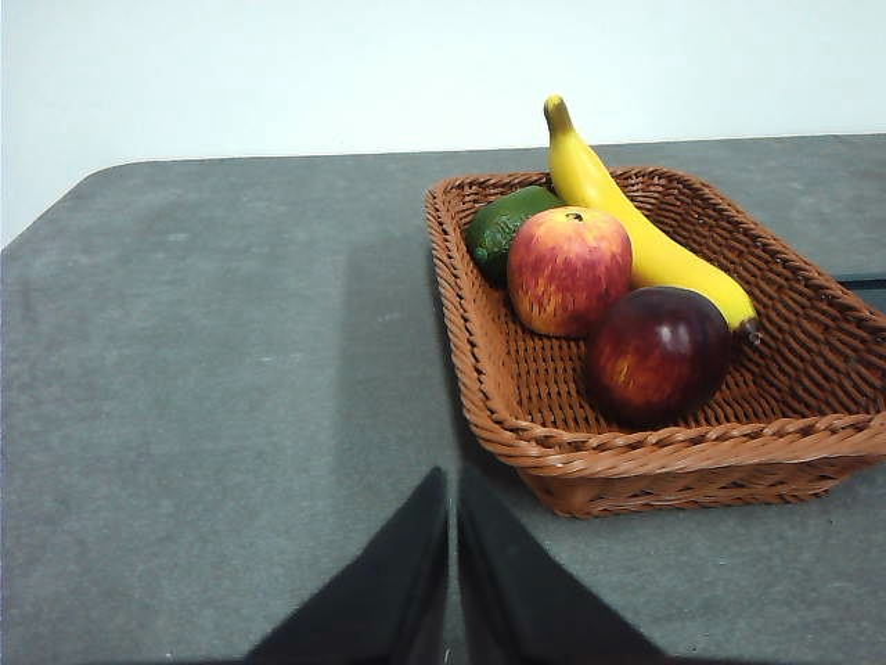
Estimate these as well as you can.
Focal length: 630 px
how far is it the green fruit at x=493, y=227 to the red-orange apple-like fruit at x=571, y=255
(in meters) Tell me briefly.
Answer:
Roughly 0.079 m in a straight line.
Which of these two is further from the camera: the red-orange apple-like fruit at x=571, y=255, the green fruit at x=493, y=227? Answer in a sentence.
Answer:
My answer is the green fruit.
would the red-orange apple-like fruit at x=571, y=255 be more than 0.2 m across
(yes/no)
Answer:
no
